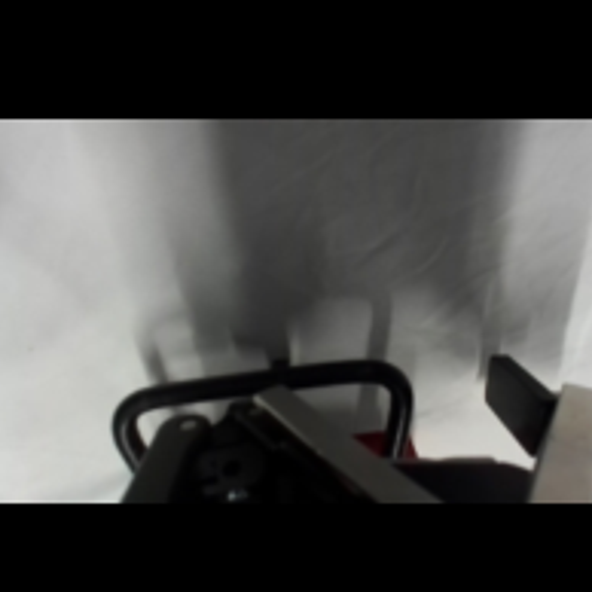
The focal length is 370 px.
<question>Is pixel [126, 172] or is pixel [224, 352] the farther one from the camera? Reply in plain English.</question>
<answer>Pixel [224, 352].</answer>
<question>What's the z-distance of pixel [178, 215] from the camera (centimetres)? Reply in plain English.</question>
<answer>I'd say 13.2 centimetres.</answer>
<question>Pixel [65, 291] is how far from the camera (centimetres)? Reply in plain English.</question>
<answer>I'd say 14.3 centimetres.</answer>
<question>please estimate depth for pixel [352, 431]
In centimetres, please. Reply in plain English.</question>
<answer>Roughly 17.2 centimetres.</answer>
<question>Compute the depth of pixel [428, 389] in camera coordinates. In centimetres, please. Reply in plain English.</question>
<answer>Estimated at 16.3 centimetres.</answer>
